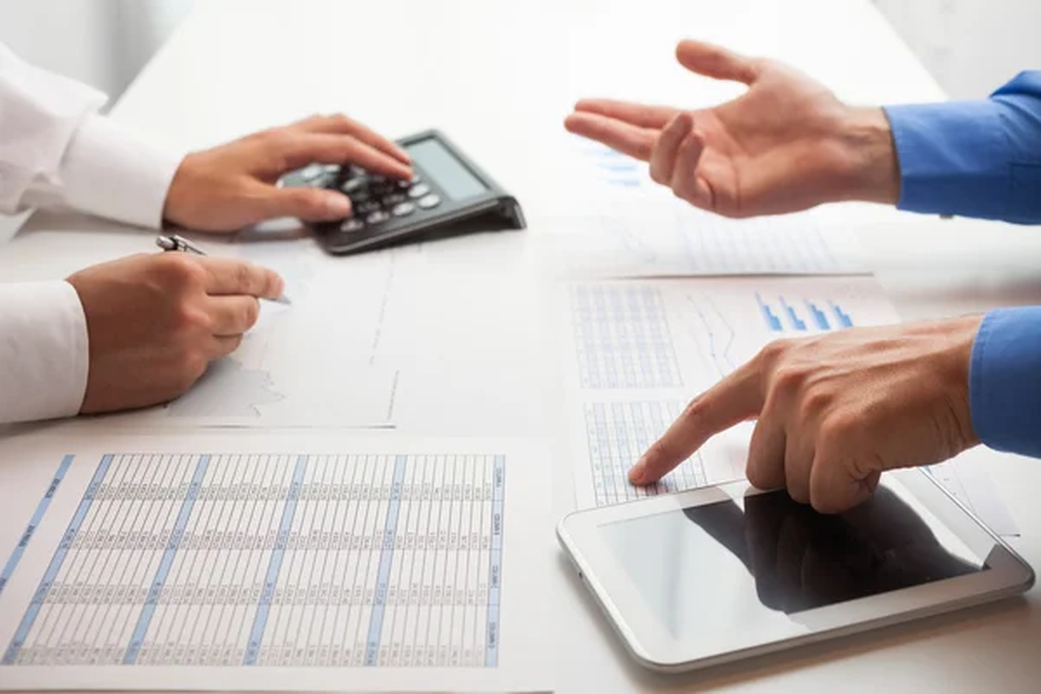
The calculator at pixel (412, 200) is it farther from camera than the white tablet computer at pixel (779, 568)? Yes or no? Yes.
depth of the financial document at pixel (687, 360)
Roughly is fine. About 891mm.
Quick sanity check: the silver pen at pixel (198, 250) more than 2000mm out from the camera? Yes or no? No.
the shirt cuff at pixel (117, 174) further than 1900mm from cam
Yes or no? No.
